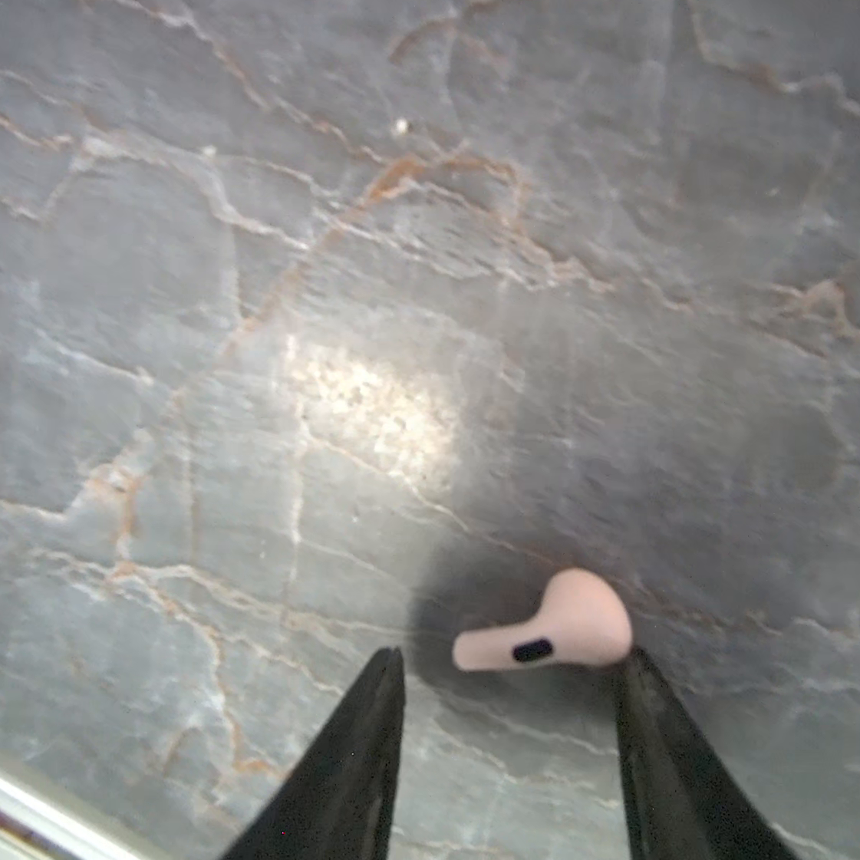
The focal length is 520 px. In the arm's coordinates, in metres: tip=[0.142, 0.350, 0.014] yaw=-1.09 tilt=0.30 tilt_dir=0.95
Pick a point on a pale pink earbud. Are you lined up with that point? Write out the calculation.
Pale pink earbud: at (579, 631)
Where the gripper would land: (508, 674)
Gap right in the image ≈ 0.014 m
Gap up in the image ≈ 0.011 m
Image right, in the arm's axes = (cos(yaw), sin(yaw)) = (cos(-1.09), sin(-1.09)) = (0.462, -0.887)
Image up, in the arm's axes = (-sin(yaw), cos(yaw)) = (0.887, 0.462)
Move = gap right · image right + gap up · image up = 0.014 · (0.462, -0.887) + 0.011 · (0.887, 0.462) = (0.016, -0.007) m
Target = tip + move = (0.142, 0.350) + (0.016, -0.007) = (0.158, 0.343) m
Distance to move = √(0.016² + (-0.007)²) = 0.017 m
Lined up (within 0.02 m)? 0.017 < 0.02, so yes
